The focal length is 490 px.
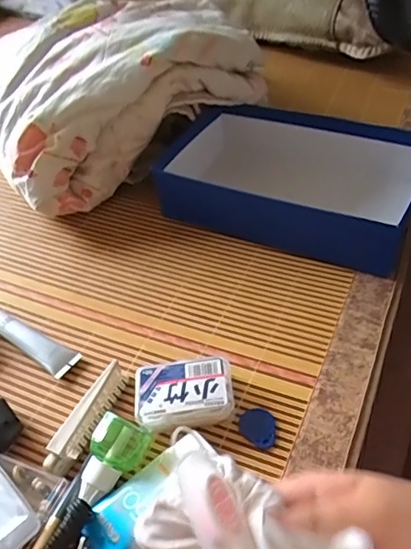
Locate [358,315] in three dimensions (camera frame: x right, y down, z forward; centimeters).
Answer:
(15.3, 4.2, 48.2)

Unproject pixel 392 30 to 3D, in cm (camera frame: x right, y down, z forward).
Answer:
(17.2, -22.3, 45.2)

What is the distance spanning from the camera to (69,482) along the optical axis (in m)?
0.404

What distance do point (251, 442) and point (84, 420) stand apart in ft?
0.483

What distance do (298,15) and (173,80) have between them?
34.0cm

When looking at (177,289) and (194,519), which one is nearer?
(194,519)

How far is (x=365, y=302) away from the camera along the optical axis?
494mm

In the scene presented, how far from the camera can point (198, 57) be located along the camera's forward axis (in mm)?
558

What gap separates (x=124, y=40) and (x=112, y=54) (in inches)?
0.81

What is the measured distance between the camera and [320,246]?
52.9 cm

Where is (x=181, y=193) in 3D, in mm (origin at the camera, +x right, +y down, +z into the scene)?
(-28, -93, 567)

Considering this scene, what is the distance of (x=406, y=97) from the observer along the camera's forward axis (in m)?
0.749

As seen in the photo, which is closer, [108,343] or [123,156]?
[108,343]

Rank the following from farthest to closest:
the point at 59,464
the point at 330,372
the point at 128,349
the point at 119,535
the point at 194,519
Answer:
the point at 128,349, the point at 330,372, the point at 59,464, the point at 119,535, the point at 194,519

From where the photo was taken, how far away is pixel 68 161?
1.926 ft

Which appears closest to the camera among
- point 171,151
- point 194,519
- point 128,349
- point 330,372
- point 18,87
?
point 194,519

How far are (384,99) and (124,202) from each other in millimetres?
439

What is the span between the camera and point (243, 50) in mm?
594

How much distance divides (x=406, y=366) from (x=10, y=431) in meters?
0.386

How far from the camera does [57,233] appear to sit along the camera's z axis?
0.626 meters

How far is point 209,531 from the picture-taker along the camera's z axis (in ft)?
0.715

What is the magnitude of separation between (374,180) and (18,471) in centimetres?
50.6

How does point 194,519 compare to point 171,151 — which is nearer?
point 194,519
